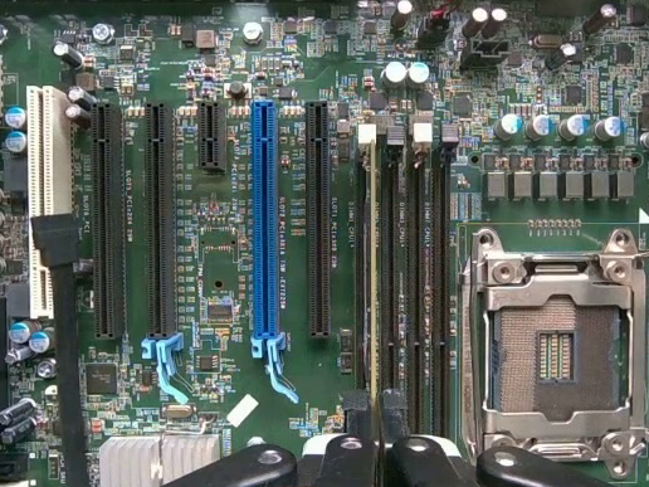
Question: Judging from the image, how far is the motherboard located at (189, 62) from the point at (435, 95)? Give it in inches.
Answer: 3.9 inches.

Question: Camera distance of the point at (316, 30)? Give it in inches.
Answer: 7.7 inches.

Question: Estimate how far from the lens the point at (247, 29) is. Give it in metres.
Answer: 0.196 metres.

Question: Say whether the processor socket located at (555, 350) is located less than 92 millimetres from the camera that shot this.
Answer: No.

